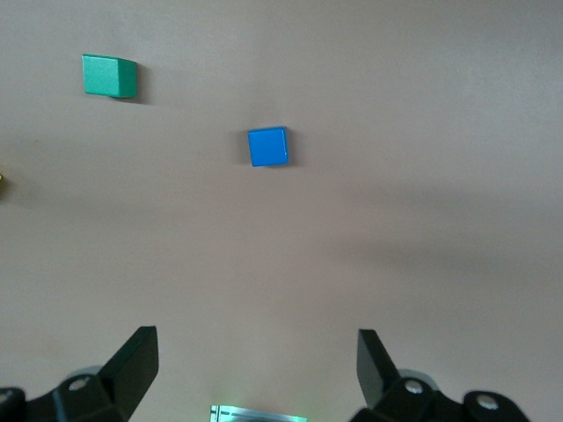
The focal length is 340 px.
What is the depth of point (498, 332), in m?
0.590
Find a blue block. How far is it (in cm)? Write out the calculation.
Location: (266, 142)
Endpoints: (266, 129), (270, 165)
Apparent size = sqrt((270 - 266)^2 + (165 - 129)^2) = 36 px
Real size: about 5.0 cm
Distance = focal length * real size / apparent size = 340 * 5.0 / 36 = 47.2 cm
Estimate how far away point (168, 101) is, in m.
0.499
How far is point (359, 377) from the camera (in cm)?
14.7
